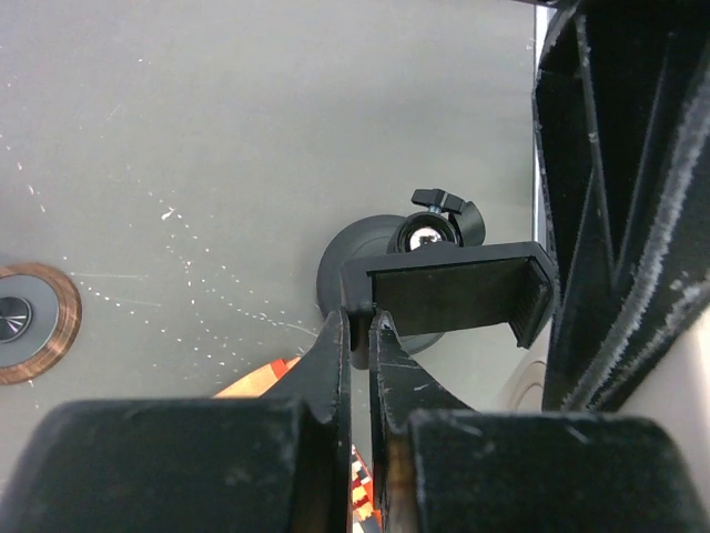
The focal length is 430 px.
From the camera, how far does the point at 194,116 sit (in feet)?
1.31

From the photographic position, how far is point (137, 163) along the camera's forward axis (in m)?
0.38

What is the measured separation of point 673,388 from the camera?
65 millimetres

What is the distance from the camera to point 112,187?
37.4 centimetres

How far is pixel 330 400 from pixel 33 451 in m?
0.05

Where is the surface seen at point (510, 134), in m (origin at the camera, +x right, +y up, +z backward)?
(0.140, 0.123, -0.403)

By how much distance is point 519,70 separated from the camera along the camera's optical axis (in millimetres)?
428

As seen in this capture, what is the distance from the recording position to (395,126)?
1.320 feet

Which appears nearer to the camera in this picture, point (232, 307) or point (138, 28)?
point (232, 307)

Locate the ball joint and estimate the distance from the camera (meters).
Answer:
[427,235], 0.175 meters

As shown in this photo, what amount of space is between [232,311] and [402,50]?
0.992 ft

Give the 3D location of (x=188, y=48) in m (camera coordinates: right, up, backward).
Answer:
(-0.170, 0.216, -0.424)

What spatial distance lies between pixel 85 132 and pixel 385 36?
0.30m

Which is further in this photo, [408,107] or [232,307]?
[408,107]

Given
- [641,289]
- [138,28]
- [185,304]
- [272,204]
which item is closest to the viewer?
[641,289]

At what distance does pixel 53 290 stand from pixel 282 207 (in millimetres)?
190

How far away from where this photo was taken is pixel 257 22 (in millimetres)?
437

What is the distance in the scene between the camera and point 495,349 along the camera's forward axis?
0.34m

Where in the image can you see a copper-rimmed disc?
[23,322]
